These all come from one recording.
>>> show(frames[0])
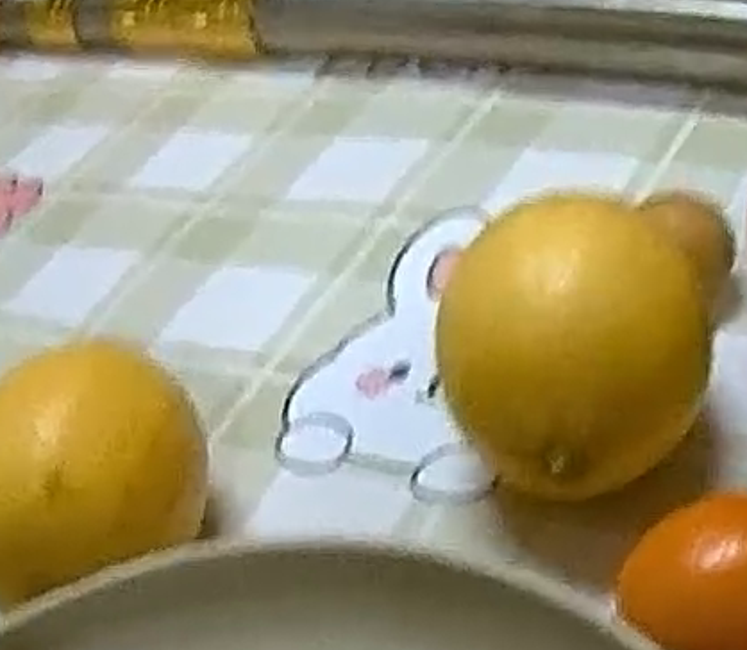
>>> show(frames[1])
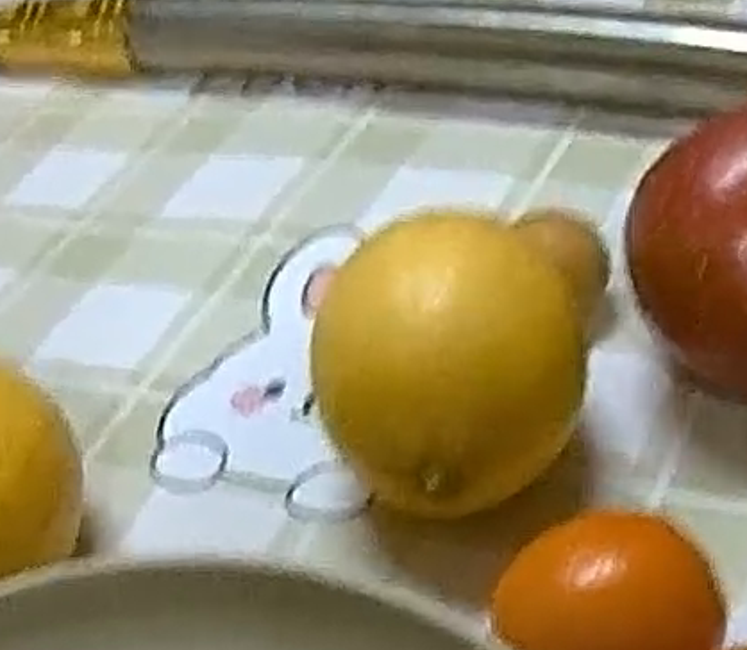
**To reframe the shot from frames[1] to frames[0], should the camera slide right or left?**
left

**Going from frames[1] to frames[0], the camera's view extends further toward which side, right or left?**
left

